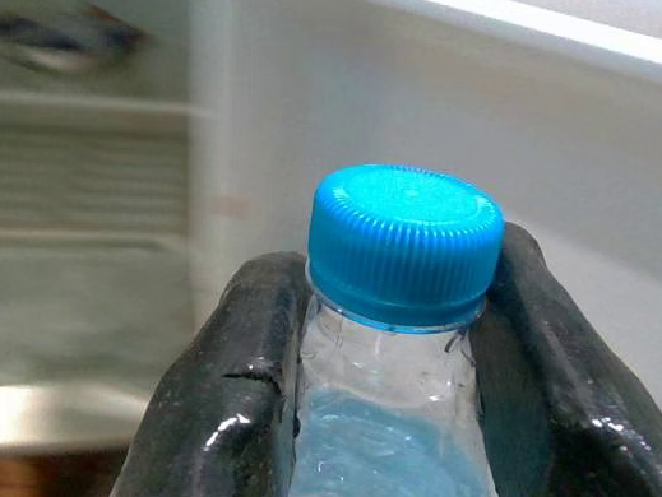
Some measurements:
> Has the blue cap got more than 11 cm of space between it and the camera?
No
